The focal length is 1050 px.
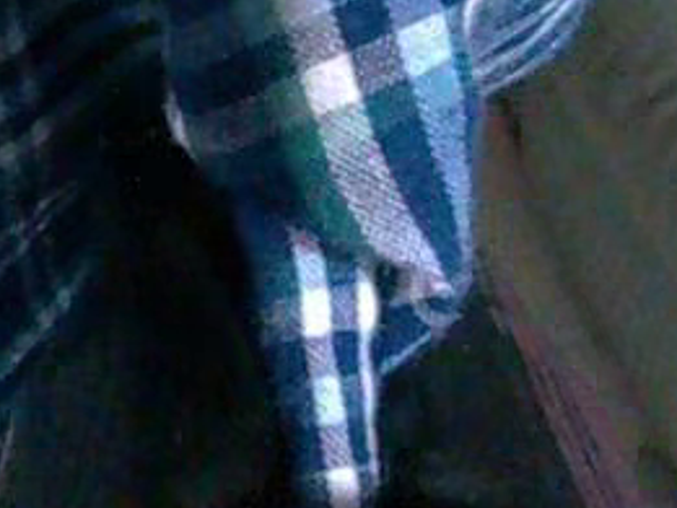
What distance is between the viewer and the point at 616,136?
0.720 metres

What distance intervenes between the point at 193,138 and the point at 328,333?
14 millimetres

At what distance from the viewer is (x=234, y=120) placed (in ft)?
0.199

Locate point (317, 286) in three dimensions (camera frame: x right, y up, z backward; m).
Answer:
(-0.001, -0.002, -0.061)

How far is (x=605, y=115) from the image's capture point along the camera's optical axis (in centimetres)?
72.9

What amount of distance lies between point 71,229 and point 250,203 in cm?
2.7

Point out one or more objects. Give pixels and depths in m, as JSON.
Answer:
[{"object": "plaid cloth", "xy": [234, 58], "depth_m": 0.059}]

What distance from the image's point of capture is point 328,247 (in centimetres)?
6.1

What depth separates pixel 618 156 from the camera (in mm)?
727

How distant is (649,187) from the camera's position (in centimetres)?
69.9

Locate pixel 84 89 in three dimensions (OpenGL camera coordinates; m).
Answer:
(-0.019, 0.012, -0.075)

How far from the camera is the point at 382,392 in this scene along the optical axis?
63 mm

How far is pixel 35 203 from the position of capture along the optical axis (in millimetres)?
81

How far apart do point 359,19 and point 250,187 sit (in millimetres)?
12
